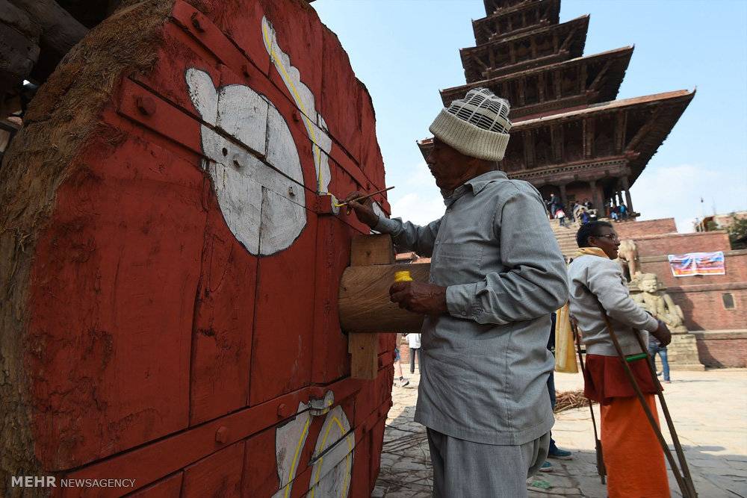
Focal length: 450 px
The paintbrush located at x=363, y=197 and the white knit hat located at x=475, y=125: which one is nearer to the camera? The white knit hat
The spot at x=156, y=357 and the spot at x=37, y=337: which one is nearer to the camera? The spot at x=37, y=337
Along the viewing direction, how far away is the spot at x=24, y=40? Roughly is fine. 978 millimetres
Measure the white knit hat located at x=475, y=125 to the paintbrush located at x=363, y=197, straight line. Roughly is fine. 383 millimetres
I'm wondering how far the spot at x=37, y=337 is from the spot at x=156, y=357. Roughly is fine. 177 millimetres
Let me know the depth of the spot at x=440, y=365. Roughly is fine. 1045 millimetres
Calculate the distance from the spot at x=440, y=365 to the spot at x=24, y=40. Roughly is fine. 1156 millimetres
